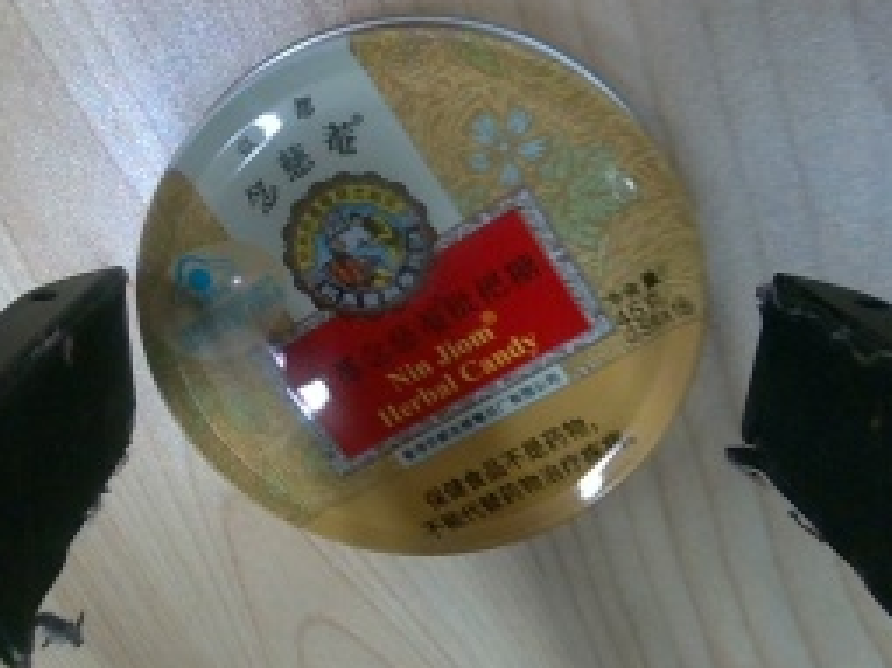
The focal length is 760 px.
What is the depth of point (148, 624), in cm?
14.9
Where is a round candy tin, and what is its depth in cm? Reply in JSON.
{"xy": [421, 264], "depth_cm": 9.6}
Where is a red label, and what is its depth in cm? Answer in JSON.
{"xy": [376, 372], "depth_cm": 10.0}
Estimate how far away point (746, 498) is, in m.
0.125
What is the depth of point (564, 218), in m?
0.093
